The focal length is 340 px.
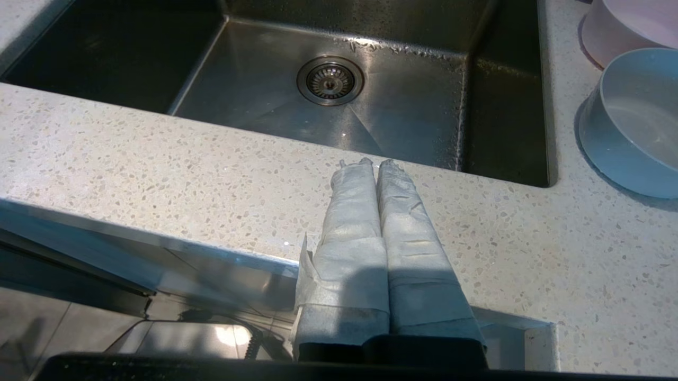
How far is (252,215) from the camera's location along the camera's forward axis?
0.791 feet

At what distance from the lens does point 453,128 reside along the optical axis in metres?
0.558

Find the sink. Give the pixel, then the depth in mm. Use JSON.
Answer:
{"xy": [254, 85], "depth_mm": 591}

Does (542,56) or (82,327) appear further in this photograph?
(82,327)

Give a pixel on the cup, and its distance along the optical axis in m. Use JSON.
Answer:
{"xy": [630, 26], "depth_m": 0.300}

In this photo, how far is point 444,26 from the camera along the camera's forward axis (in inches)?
23.47

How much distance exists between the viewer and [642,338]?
0.208m

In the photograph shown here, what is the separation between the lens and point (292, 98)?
0.581 meters

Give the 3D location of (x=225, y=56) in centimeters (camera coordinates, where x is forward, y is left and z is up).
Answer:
(61.9, 20.9, 24.3)

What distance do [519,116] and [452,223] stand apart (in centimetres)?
19.5

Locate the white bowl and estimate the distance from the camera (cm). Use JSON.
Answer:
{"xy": [630, 121], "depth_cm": 28.1}

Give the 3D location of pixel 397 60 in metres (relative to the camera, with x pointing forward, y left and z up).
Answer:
(0.624, -0.103, 0.239)

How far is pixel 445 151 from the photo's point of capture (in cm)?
53.9

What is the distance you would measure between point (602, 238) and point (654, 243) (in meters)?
0.035

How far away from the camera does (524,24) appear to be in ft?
1.331

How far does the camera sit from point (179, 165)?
0.262 meters

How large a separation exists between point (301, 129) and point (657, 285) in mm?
461

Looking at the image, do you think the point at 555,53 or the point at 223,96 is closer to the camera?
the point at 555,53

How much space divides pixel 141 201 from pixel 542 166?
1.061 ft

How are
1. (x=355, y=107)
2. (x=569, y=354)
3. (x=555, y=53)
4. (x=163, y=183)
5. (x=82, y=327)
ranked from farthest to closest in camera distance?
(x=82, y=327), (x=355, y=107), (x=555, y=53), (x=163, y=183), (x=569, y=354)
